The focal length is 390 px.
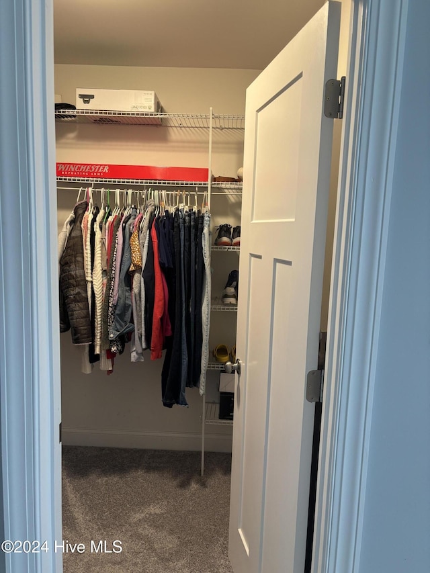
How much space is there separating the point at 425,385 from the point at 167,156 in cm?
220

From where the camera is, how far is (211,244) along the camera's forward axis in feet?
8.17

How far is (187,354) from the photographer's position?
2.28m

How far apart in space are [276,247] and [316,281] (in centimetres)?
29

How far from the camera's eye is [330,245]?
4.49 feet

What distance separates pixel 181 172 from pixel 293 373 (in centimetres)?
169

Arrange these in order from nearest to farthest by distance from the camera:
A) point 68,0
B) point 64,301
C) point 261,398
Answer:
point 261,398 → point 68,0 → point 64,301

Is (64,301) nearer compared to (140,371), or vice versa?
(64,301)

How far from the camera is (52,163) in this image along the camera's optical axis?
2.79 ft

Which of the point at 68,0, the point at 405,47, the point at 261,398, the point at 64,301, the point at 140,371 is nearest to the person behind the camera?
the point at 405,47

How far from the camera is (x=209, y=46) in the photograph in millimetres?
2215

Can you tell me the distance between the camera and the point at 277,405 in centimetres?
129

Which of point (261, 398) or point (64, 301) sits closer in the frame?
point (261, 398)

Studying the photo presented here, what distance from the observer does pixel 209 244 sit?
2.29 meters

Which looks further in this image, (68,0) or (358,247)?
(68,0)

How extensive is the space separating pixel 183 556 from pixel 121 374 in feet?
4.15

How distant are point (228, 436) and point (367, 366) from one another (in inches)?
83.5

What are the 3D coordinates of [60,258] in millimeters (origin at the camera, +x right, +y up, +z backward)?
(-888, 158, -2215)

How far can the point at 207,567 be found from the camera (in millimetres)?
1812

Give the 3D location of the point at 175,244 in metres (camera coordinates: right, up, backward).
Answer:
(-0.23, 0.24, -2.24)

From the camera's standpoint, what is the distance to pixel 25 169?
0.79 m

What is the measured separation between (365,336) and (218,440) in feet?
7.16

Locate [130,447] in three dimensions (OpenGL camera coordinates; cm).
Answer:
(-62, -119, -286)
